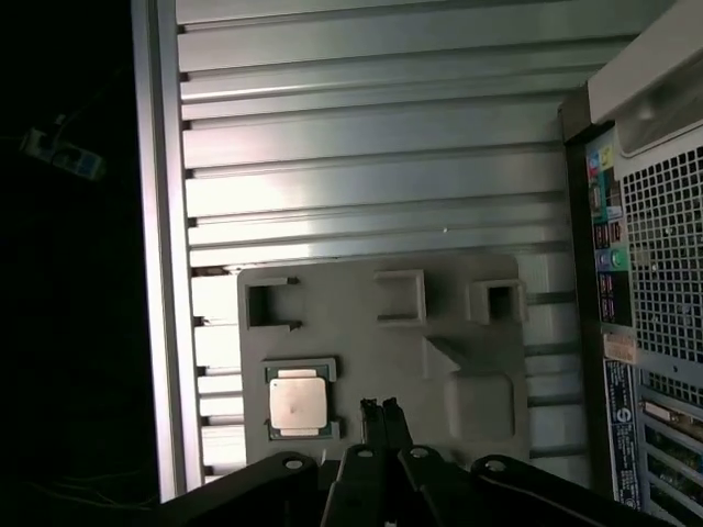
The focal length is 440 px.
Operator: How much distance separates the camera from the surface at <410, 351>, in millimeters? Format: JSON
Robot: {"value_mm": 333}
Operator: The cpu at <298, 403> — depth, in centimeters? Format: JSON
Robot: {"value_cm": 32.1}
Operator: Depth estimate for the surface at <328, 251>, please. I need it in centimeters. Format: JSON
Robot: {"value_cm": 34.4}
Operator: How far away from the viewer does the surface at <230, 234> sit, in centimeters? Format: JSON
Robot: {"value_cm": 34.8}
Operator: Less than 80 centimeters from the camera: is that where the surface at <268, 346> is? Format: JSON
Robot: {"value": true}
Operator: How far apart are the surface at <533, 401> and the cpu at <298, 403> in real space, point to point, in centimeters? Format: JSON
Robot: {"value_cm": 18.1}
